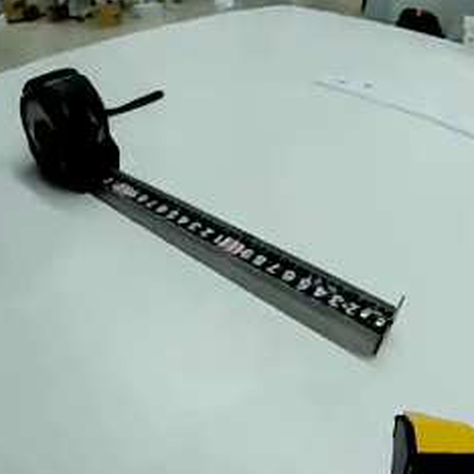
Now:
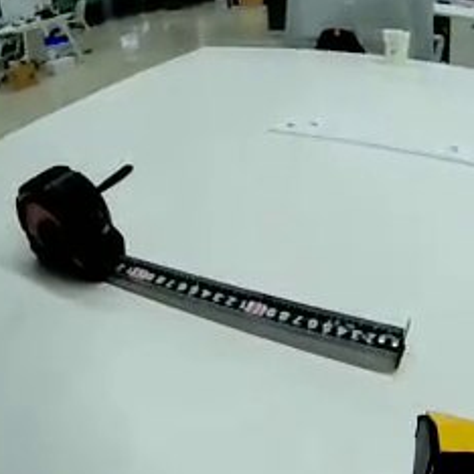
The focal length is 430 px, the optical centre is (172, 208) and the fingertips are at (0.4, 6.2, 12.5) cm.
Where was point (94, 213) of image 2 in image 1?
[87, 117]
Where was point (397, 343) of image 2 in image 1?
[382, 323]
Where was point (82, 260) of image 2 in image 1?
[66, 163]
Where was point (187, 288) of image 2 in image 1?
[167, 211]
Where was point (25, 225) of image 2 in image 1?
[25, 126]
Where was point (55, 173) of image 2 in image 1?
[61, 73]
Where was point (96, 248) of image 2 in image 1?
[87, 155]
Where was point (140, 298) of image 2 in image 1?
[121, 216]
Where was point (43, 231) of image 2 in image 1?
[39, 133]
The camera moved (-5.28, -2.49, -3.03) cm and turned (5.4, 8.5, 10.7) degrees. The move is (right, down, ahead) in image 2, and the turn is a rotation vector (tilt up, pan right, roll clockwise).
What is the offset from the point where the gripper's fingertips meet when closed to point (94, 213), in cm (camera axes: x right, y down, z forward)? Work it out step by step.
In image 1: (87, 117)
Lens distortion: small
With the camera's turn undone = (87, 117) rotated by (-5.4, -8.5, -10.7) degrees = (8, 179)
Shift in x = 8 − 94 = -86 px
Pixels from centre = 8 − 172 = -164 px
Depth = (focal length × move right − pixels from centre × move ahead) / shift = (430 × (-5.28) − (-164) × (-3.03)) / (-86) = (-2270.4 − 496.92) / (-86) = -2767.32 / (-86) = 32.2 cm
Right of the camera = (x − centre x) × depth / focal length = (94 − 172) × 32.2 / 430 = -5.8 cm
Down from the camera = (y − centre y) × depth / focal length = (213 − 208) × 32.2 / 430 = 0.4 cm
Offset = (right, down, depth) − fingertips = (-5.8, 0.4, 32.2) − (0.4, 6.2, 12.5) = (-6.2, -5.8, 19.7) cm
Would the fingertips close on that exact spot? no
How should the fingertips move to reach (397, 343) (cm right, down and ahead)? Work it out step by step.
In image 1: (382, 323)
Lens distortion: too large to triangulate
Depth by eye ≈ 22.5 cm
Right of the camera ≈ 13.6 cm
Down from the camera ≈ 8.2 cm
Offset = (right, down, depth) − fingertips = (13.6, 8.2, 22.5) − (0.4, 6.2, 12.5) = (13.2, 2.0, 10.0) cm
Would the fingertips close on that exact spot? no
